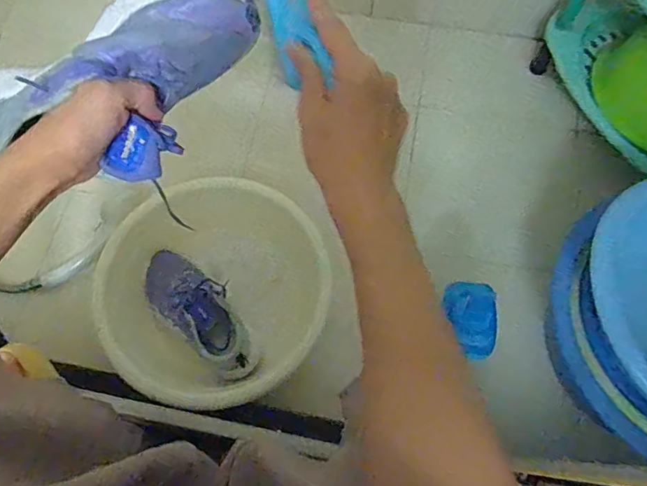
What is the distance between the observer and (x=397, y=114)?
33.7cm

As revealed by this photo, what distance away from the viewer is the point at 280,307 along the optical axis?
2.783ft

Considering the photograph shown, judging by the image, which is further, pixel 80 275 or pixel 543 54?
pixel 543 54

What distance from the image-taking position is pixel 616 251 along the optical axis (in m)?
0.700

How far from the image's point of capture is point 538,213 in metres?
0.960

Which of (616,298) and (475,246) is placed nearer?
(616,298)

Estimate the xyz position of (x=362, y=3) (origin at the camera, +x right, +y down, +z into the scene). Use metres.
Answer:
(0.078, -0.483, 1.027)

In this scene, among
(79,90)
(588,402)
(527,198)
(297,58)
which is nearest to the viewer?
(79,90)

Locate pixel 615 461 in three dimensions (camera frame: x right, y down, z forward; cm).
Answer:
(34.2, 25.7, 61.0)

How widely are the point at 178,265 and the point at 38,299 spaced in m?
0.247

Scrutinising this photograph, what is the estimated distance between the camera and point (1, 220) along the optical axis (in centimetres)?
31.1

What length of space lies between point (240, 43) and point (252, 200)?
496mm

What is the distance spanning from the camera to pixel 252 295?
860 millimetres

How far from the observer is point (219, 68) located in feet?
1.290

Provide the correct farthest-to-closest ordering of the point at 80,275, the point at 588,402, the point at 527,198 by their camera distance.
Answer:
the point at 527,198 > the point at 80,275 > the point at 588,402

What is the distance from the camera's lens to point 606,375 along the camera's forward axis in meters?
0.644

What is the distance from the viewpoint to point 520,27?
1.024 m

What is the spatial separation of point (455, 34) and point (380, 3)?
17.1cm

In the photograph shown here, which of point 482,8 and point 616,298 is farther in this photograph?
point 482,8

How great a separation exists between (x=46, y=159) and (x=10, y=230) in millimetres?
52

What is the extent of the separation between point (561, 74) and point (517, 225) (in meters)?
0.307

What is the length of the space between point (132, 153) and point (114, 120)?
35 millimetres

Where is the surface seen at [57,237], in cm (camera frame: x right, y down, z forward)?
(-48.6, -1.1, 90.1)
